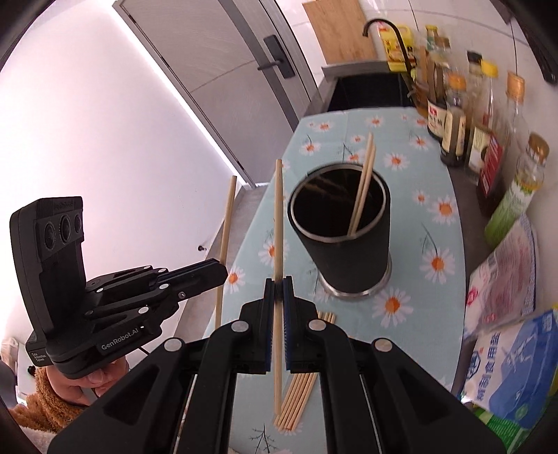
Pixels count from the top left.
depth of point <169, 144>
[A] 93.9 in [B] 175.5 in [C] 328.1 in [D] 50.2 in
[D]
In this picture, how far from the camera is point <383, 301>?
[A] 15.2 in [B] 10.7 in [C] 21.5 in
[B]
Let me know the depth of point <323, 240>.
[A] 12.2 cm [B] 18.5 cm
[B]
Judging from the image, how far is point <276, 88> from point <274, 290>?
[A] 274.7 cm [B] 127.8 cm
[B]
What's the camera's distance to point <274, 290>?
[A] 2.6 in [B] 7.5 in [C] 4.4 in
[C]
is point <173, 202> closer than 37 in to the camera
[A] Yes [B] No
[B]
